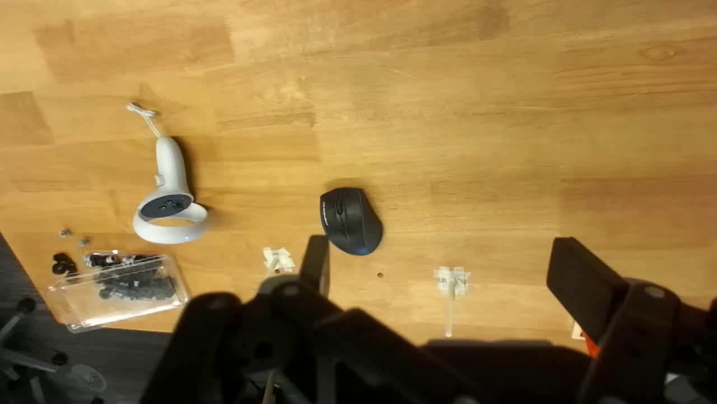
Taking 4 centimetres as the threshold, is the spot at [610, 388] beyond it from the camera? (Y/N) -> Y
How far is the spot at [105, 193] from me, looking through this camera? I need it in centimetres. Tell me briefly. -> The spot at [105, 193] has a depth from the camera of 62.8 centimetres.
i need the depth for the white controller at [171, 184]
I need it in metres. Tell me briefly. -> The range from the camera to the white controller at [171, 184] is 0.542 metres.
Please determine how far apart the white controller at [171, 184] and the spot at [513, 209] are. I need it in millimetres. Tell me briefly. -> Straight-line distance, the white controller at [171, 184] to the spot at [513, 209]: 435 millimetres.
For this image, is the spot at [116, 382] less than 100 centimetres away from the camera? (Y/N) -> N
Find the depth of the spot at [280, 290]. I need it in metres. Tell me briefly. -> Seen from the camera, the spot at [280, 290] lies at a depth of 0.114 metres.
